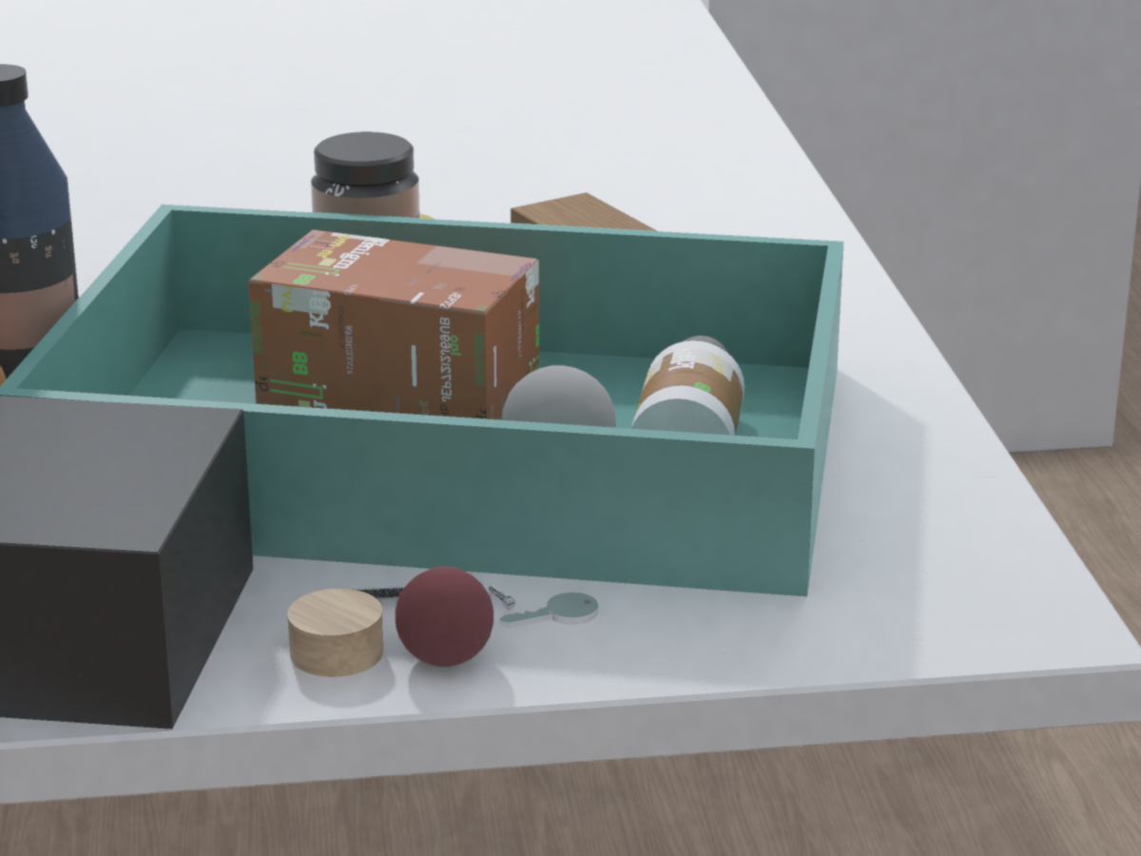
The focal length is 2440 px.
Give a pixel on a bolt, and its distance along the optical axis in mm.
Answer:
(505,599), 1098 mm

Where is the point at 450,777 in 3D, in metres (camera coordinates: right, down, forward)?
(-0.108, 0.315, 2.197)

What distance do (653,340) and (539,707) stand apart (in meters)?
0.363

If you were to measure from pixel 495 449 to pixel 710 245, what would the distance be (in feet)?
0.860

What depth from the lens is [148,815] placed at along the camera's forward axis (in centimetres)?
214.2

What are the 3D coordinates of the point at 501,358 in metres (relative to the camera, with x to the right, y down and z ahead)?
(-0.035, -0.036, 1.253)

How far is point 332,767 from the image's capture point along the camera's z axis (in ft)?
3.358

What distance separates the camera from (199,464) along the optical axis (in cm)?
104.5

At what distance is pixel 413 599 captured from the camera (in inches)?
40.78

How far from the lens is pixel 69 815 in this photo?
2142mm

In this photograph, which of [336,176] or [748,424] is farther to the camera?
[336,176]

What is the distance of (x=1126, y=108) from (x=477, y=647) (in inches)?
69.88

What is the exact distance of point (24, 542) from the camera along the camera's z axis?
0.981 meters

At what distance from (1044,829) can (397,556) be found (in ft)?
3.748

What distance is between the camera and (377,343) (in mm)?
1249

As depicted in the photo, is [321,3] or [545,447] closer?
[545,447]

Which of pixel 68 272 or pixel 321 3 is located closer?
pixel 68 272

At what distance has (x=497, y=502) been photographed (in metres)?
1.115

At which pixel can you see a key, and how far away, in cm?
(557, 611), 109.2 cm
